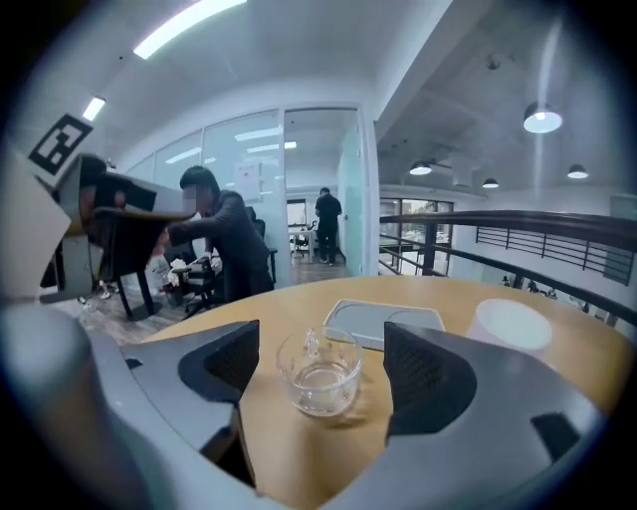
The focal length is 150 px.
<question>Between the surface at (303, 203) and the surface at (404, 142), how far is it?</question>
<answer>Roughly 3.36 m</answer>
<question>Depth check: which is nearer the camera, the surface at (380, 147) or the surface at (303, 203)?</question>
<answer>The surface at (380, 147)</answer>
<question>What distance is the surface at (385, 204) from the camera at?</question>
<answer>Roughly 4.48 m</answer>
